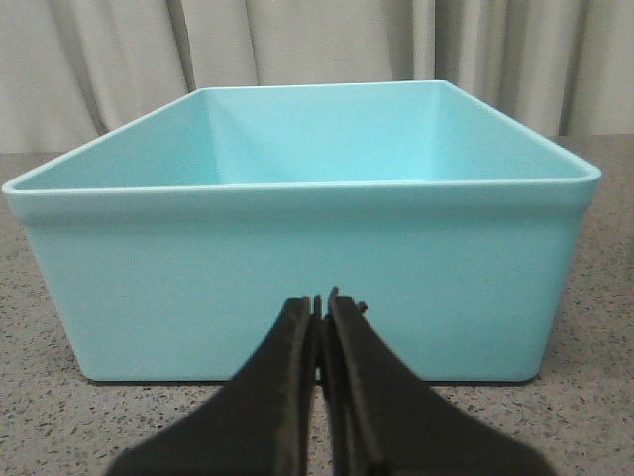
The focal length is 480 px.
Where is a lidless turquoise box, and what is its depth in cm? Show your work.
Position in the image: (239, 200)
Edges: (26, 231), (578, 231)
Apparent size = 578 - 26 = 552 px
Real size ~ 21.9 cm
Distance from the camera = focal length * real size / apparent size = 480 * 21.9 / 552 = 19.0 cm
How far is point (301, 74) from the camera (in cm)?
66.4
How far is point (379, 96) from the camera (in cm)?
47.6
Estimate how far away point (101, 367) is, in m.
0.23
